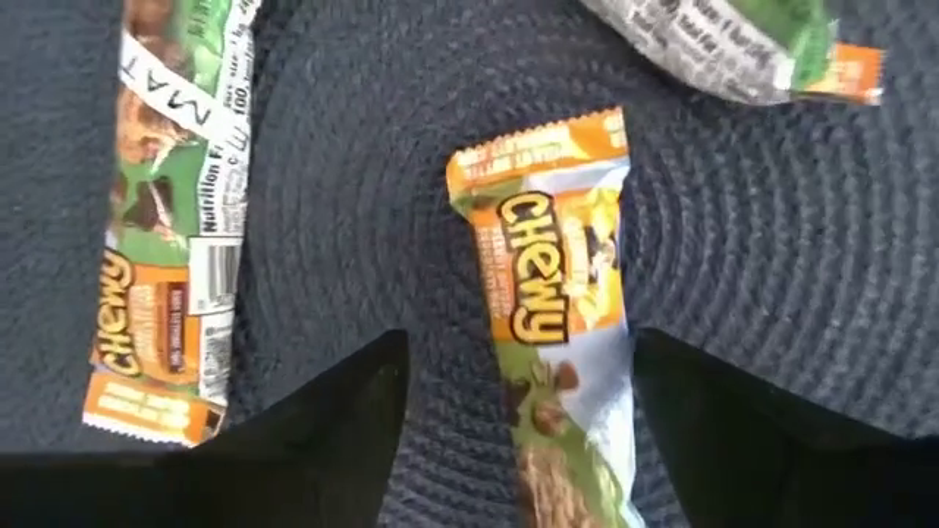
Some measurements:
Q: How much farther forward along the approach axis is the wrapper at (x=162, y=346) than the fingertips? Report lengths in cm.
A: The forward offset of the wrapper at (x=162, y=346) from the gripper's fingertips along the approach axis is 1.2cm.
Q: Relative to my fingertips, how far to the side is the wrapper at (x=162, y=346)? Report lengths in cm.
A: To line the gripper up with the wrapper at (x=162, y=346), it needs to move 9.2cm to the left.
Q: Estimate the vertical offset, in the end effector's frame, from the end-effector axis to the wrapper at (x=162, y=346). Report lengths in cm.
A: The up/down move of the end effector in its own frame that lines it up with the wrapper at (x=162, y=346) is 0.8cm down.
